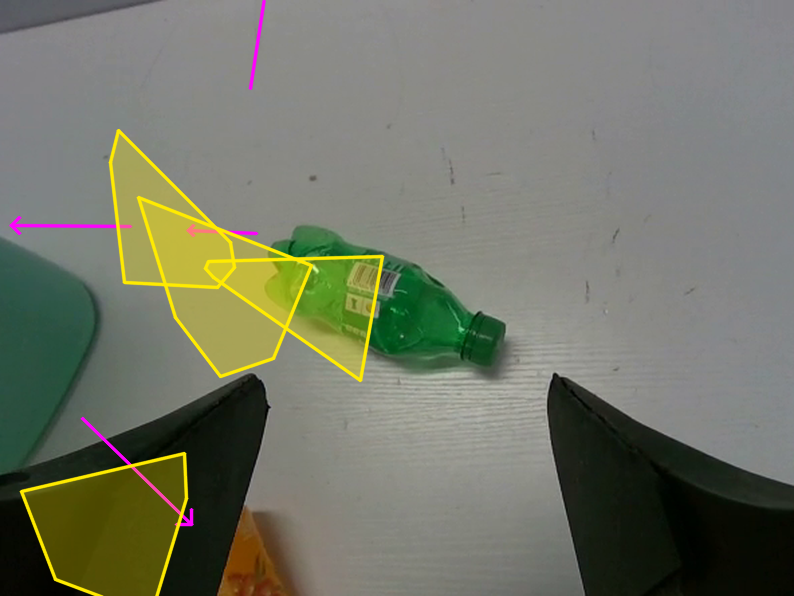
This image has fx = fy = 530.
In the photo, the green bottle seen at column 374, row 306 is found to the left of the gripper.
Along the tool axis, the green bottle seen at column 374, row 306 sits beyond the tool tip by 12.9 cm.
